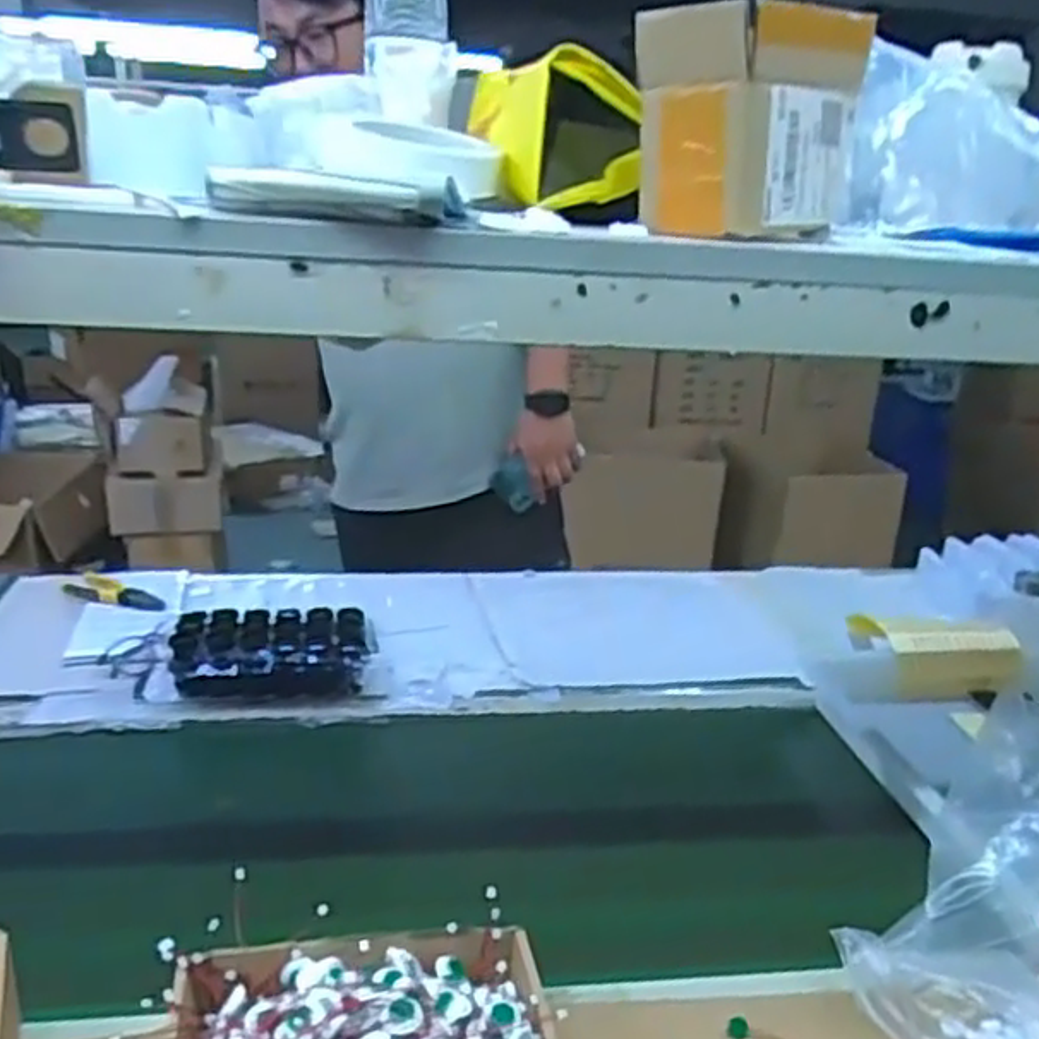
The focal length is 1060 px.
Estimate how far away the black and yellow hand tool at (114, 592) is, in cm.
131.8
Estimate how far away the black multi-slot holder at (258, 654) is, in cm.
112.1
